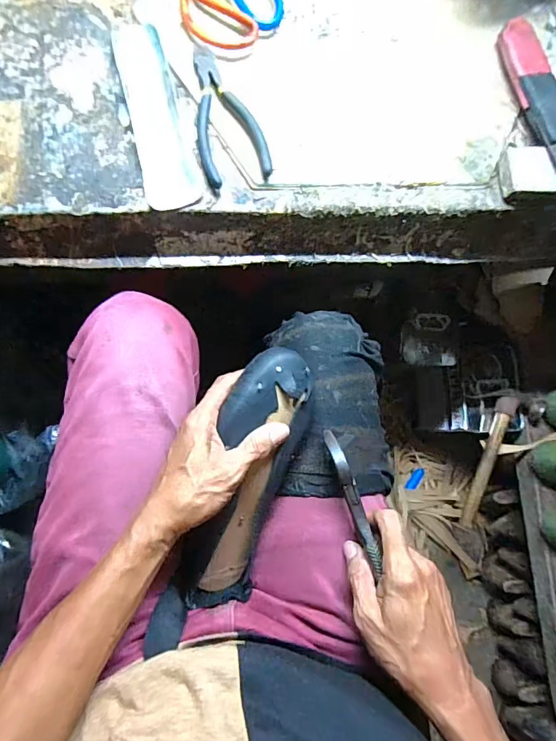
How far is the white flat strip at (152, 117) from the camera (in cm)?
42.8
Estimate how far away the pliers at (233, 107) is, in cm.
42.7
